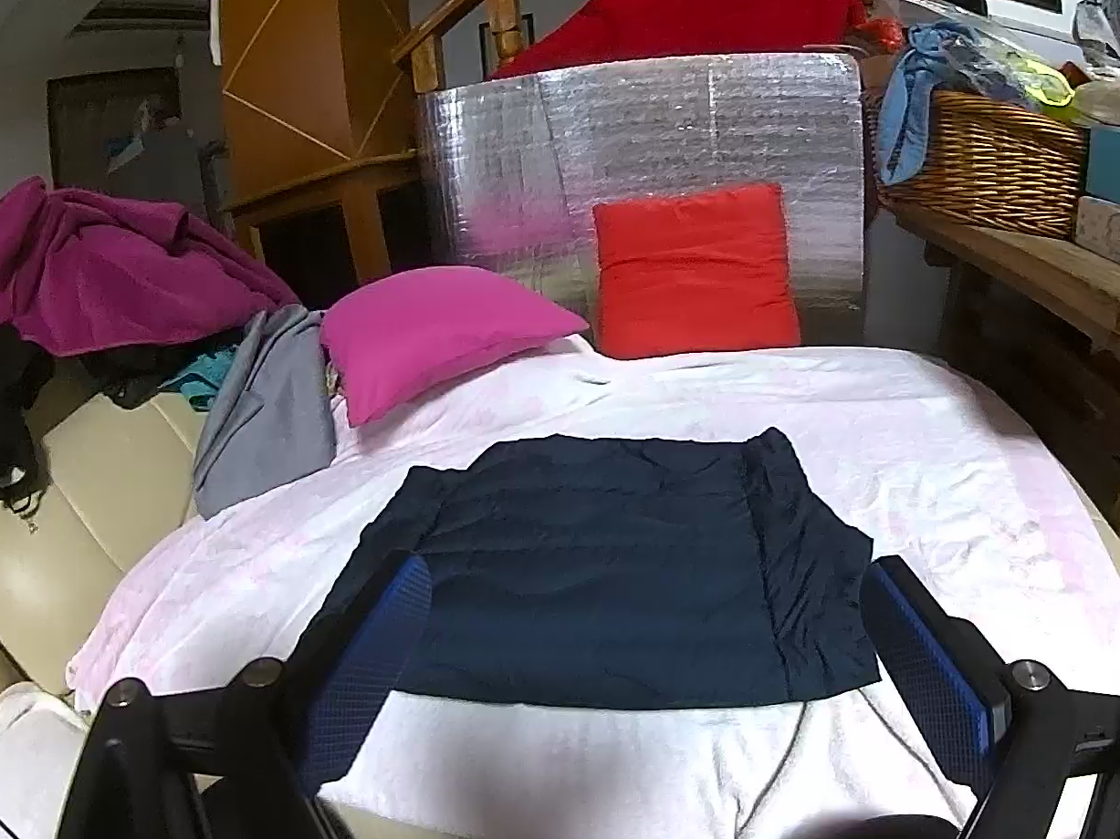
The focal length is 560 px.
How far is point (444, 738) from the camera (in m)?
0.368
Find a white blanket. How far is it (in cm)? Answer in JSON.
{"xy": [951, 447], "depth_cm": 65.3}
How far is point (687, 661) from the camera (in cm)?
39.3
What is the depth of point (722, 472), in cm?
60.2
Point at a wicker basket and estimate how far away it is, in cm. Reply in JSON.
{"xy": [978, 164], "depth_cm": 69.6}
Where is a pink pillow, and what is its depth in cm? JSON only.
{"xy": [440, 328], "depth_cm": 81.0}
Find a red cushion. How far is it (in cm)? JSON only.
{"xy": [696, 274], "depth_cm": 108.6}
